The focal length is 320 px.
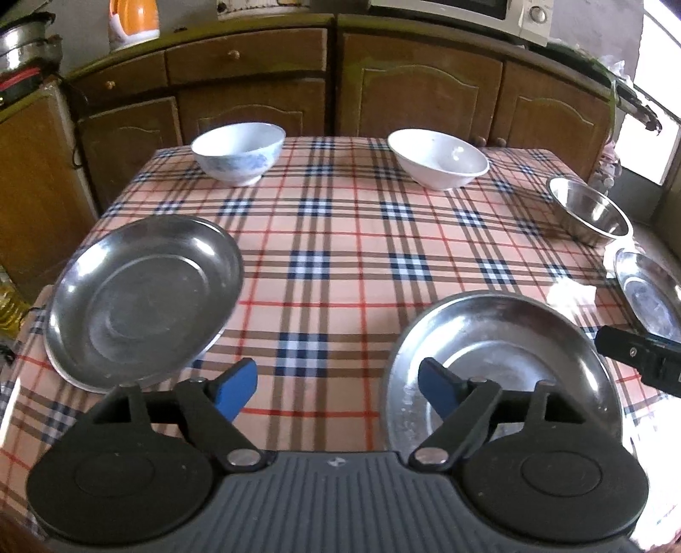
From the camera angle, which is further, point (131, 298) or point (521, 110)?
point (521, 110)

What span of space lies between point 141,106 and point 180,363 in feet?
2.45

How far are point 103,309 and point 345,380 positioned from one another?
246mm

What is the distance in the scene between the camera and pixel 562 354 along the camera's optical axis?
23.0 cm

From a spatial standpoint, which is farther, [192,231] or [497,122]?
[497,122]

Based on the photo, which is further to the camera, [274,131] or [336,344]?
[274,131]

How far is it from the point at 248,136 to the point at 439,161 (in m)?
0.30

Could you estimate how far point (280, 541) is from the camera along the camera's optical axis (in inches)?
1.49

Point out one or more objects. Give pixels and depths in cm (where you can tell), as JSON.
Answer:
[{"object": "steel plate", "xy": [502, 348], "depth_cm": 24.6}, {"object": "white bowl", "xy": [438, 157], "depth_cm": 45.7}, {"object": "plaid tablecloth", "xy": [340, 221], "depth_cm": 36.0}, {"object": "steel bowl", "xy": [589, 210], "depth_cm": 40.4}, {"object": "blue-patterned bowl", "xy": [238, 151]}]

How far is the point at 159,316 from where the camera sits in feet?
0.85

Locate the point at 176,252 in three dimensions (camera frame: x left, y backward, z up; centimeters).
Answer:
(17.3, -30.7, 4.1)

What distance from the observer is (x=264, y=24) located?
1.568 feet

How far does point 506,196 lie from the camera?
43.4cm

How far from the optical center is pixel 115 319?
24.9cm

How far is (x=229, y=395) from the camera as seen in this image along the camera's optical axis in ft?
0.35

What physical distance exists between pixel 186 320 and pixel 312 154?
346 mm

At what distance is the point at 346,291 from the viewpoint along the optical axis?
0.952 ft

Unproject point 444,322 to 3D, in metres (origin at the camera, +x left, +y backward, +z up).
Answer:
(-0.084, -0.246, -0.026)
